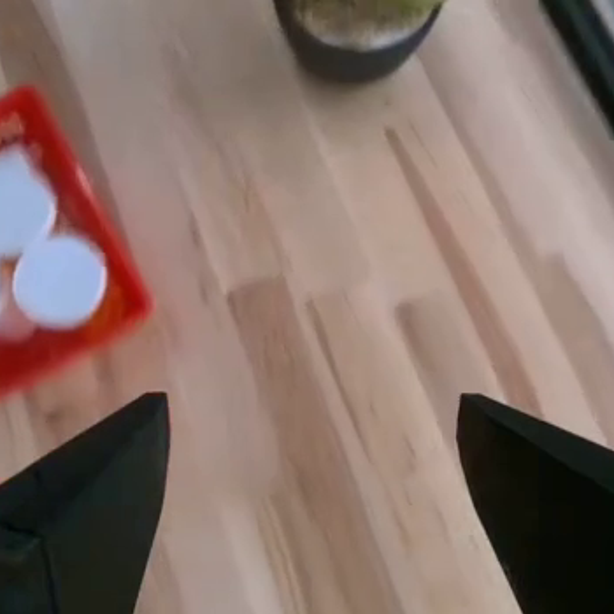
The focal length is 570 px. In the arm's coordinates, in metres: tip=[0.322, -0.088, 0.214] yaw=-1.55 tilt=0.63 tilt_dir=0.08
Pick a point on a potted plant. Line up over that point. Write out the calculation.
Potted plant: pixel (353, 37)
Spot straight below the gripper: (302, 454)
Gap right in the picture ≈ 0.031 m
Gap up in the picture ≈ 0.225 m
Picture right, in the arm's axes = (cos(yaw), sin(yaw)) = (cos(-1.55), sin(-1.55)) = (0.021, -1.000)
Picture up, in the arm's axes = (-sin(yaw), cos(yaw)) = (1.000, 0.021)
Move = gap right * picture right + gap up * picture up = 0.031 * (0.021, -1.000) + 0.225 * (1.000, 0.021) = (0.226, -0.026) m
New position = tip + move = (0.322, -0.088) + (0.226, -0.026) = (0.548, -0.114) m
Length of the move = sqrt(0.226^2 + (-0.026)^2) = 0.227 m
Lined up to begin with (within 0.02 m)? 0.227 >= 0.02, so no
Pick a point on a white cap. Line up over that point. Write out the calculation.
White cap: pixel (60, 271)
Spot straight below the gripper: (302, 454)
Gap right in the picture ≈ -0.118 m
Gap up in the picture ≈ 0.084 m
Picture right, in the arm's axes = (cos(yaw), sin(yaw)) = (cos(-1.55), sin(-1.55)) = (0.021, -1.000)
Picture up, in the arm's axes = (-sin(yaw), cos(yaw)) = (1.000, 0.021)
Move = gap right * picture right + gap up * picture up = -0.118 * (0.021, -1.000) + 0.084 * (1.000, 0.021) = (0.082, 0.120) m
New position = tip + move = (0.322, -0.088) + (0.082, 0.120) = (0.404, 0.032) m
Length of the move = sqrt(0.082^2 + 0.120^2) = 0.145 m
Lined up to begin with (within 0.02 m)? 0.145 >= 0.02, so no
